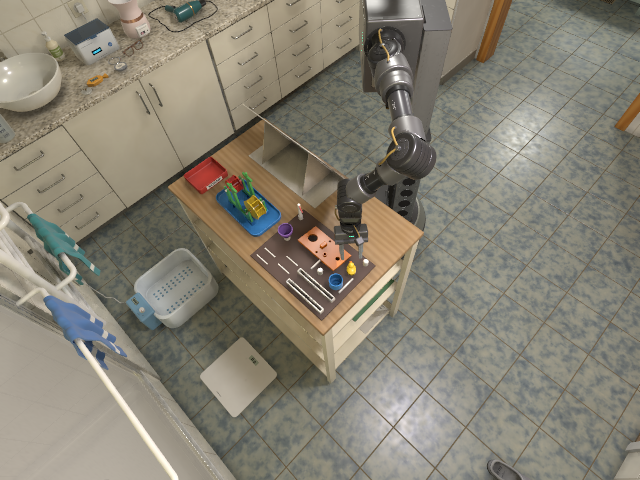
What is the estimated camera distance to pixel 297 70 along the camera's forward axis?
10.050 ft

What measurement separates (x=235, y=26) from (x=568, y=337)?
8.418 feet

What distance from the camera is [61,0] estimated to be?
2189 mm

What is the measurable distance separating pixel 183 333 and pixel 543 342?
196.0 centimetres

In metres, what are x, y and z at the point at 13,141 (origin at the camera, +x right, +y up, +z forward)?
(-1.457, 0.468, 1.962)

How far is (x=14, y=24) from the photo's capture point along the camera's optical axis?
210.5cm

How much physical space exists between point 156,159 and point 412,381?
6.606ft

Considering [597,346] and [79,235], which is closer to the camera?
[597,346]

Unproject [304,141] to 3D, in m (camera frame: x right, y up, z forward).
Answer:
(-0.114, 0.722, 3.023)

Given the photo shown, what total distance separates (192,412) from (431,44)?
1983 mm

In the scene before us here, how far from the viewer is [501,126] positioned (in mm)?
3000

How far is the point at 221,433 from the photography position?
80.55 inches

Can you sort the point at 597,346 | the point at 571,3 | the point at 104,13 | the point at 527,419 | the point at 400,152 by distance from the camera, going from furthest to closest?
the point at 571,3, the point at 104,13, the point at 597,346, the point at 527,419, the point at 400,152

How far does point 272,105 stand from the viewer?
320.0cm

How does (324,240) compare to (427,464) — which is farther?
(427,464)

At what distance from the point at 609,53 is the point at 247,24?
2.923 metres

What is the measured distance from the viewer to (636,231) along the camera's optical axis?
2.505 m

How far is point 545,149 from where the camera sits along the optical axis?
286.9 cm

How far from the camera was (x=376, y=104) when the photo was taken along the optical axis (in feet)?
10.442

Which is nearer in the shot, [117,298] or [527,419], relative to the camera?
[527,419]

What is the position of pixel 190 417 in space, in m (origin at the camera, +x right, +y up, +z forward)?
(-0.657, -0.900, 2.091)

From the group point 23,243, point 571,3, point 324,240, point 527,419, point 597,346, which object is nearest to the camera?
point 324,240

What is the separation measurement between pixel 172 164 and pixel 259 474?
1917 mm
